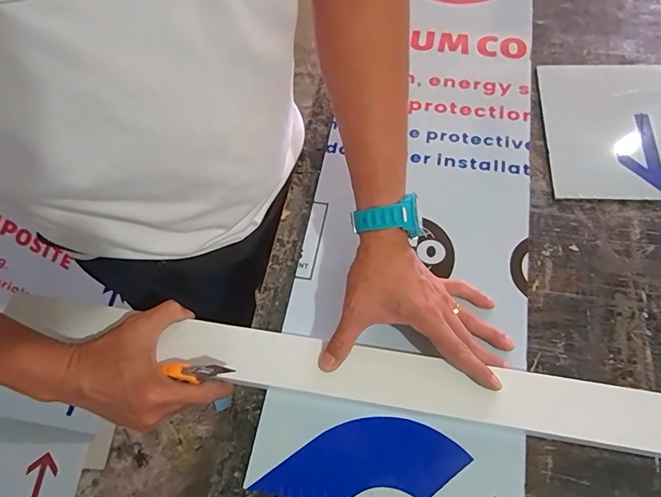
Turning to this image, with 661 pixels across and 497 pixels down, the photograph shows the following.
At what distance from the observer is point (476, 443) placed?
1.238 ft

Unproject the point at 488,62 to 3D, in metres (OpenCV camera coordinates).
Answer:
(0.216, -0.249, 0.617)

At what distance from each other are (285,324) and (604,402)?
30.3 cm

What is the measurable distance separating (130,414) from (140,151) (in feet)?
0.763

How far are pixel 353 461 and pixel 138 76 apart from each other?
336mm

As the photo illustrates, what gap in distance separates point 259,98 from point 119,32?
12.0cm

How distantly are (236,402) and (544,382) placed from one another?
288mm

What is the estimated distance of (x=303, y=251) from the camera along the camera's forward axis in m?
0.492

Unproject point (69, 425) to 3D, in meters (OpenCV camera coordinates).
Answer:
(-0.687, 0.471, 1.135)

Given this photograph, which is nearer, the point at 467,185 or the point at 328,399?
the point at 328,399

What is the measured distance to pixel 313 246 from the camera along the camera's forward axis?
0.493 m

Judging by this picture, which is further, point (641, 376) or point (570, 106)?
point (570, 106)

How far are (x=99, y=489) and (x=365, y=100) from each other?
125.5cm

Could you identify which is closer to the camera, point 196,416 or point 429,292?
point 429,292

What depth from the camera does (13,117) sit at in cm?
22.3

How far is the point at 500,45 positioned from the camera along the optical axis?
631mm

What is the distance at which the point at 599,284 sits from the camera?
44.6 cm

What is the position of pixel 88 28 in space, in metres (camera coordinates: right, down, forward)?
(-0.109, -0.098, 0.214)

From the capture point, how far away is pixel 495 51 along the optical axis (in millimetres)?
624

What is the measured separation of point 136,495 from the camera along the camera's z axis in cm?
112.9

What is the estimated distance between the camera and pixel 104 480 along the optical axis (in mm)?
1139

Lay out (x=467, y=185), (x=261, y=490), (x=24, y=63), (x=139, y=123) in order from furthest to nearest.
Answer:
1. (x=467, y=185)
2. (x=261, y=490)
3. (x=139, y=123)
4. (x=24, y=63)

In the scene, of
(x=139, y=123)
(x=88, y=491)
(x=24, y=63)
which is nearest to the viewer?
(x=24, y=63)
